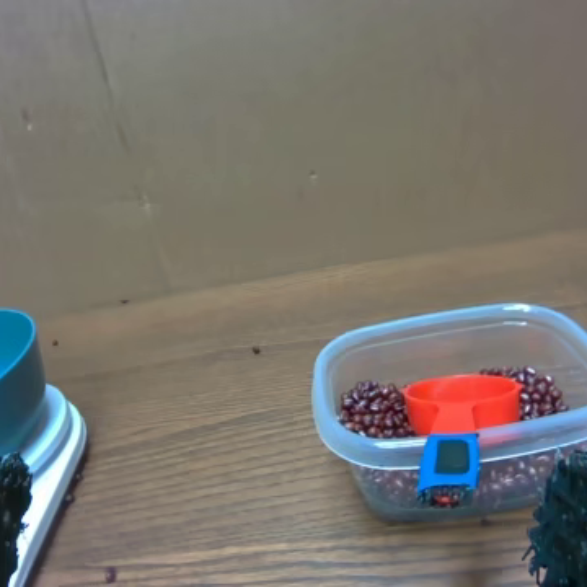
Prompt: Tell me the distance from the viewpoint to the scale at (x=52, y=450). Write numbers in words.
Response: three hundred sixty-four millimetres

Prompt: Give the lateral move that would center the gripper on the bowl at (x=462, y=341). Write numbers in words.
Response: right: one hundred thirteen millimetres

Prompt: Determine if the end effector, advanced 350 millimetres along its pointing direction, would still be short of the bowl at (x=462, y=341). Yes or no?
Response: no

Prompt: How much further along its pointing direction must the tool tip go to reach the level of the orange scoop? Write numbers in words.
Response: one hundred fifty-five millimetres

